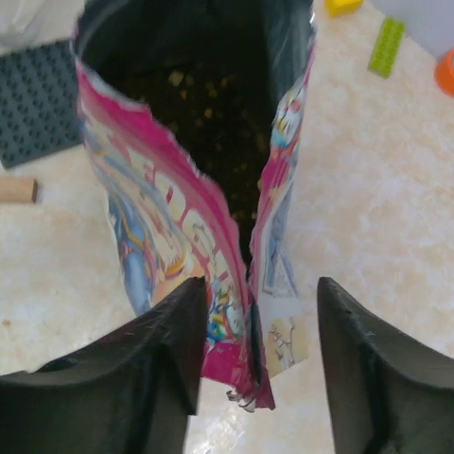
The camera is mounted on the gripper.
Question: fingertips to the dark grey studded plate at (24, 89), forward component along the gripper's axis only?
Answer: Around 12.9 in to go.

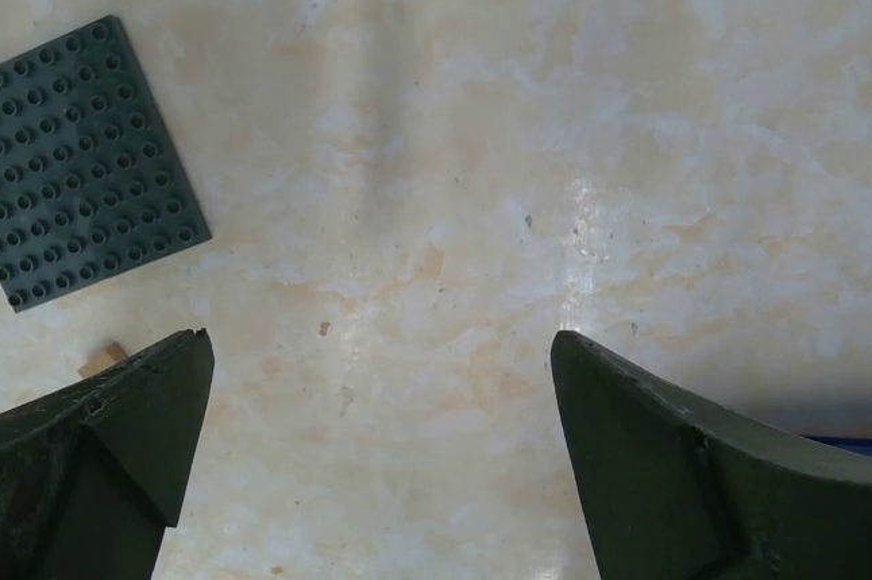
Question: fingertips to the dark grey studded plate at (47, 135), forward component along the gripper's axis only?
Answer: Around 6.9 in to go.

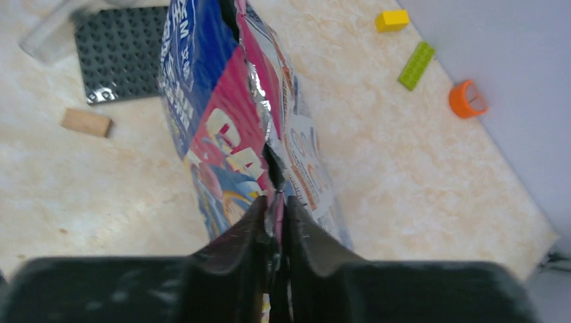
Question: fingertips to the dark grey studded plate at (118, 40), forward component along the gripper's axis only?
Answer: Around 11.7 in to go.

